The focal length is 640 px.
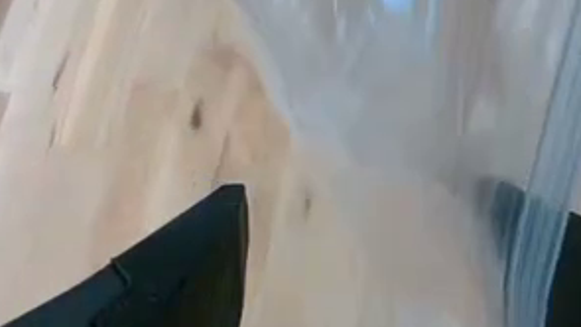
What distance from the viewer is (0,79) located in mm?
494

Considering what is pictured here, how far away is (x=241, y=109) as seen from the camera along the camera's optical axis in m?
0.46

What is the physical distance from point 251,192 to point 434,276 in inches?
5.22

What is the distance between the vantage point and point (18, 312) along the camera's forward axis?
44.0cm

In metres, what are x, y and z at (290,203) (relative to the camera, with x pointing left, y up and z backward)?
(0.000, -0.026, -0.435)

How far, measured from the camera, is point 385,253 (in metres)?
0.42

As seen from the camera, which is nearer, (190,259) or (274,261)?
(190,259)

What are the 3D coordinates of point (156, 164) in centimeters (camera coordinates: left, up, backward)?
(9.4, 0.0, -45.6)

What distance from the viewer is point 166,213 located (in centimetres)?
44.5

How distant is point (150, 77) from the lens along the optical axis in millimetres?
477

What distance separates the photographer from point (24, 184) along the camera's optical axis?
467 mm

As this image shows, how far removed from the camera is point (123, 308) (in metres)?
0.07

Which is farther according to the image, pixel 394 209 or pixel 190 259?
pixel 394 209

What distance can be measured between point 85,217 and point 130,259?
15.63 inches

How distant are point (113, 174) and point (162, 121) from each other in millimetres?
51

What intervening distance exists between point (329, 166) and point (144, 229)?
0.438 ft

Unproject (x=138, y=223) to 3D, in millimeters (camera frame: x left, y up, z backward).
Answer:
(104, -40, -446)

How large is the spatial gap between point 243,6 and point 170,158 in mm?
128

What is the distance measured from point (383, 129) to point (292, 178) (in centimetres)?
7.1

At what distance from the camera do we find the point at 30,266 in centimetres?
44.8
